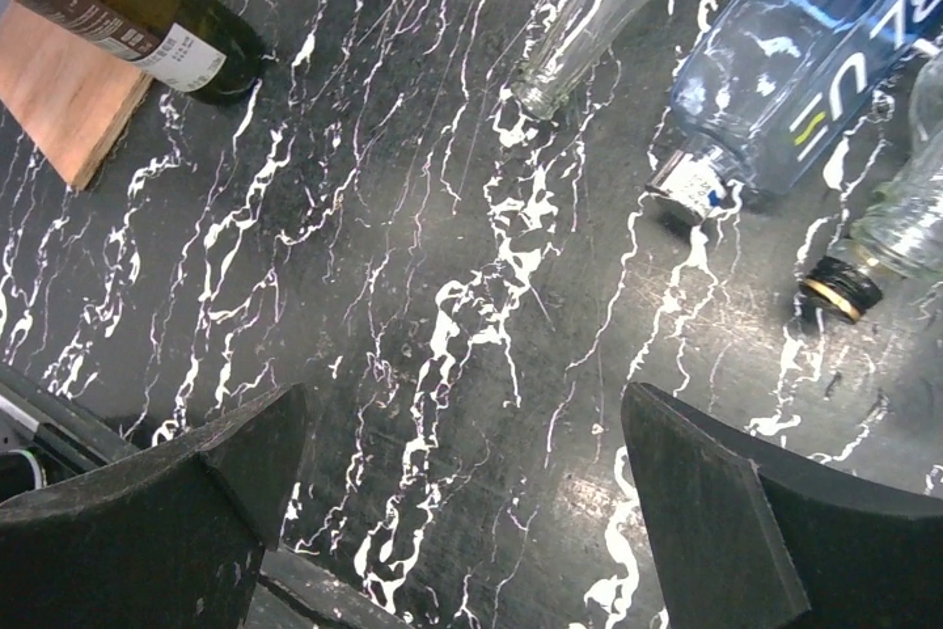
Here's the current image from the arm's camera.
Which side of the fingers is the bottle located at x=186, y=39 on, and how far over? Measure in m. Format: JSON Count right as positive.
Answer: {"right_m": -0.188}
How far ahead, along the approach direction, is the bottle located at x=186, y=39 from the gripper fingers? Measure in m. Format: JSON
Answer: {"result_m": 0.313}
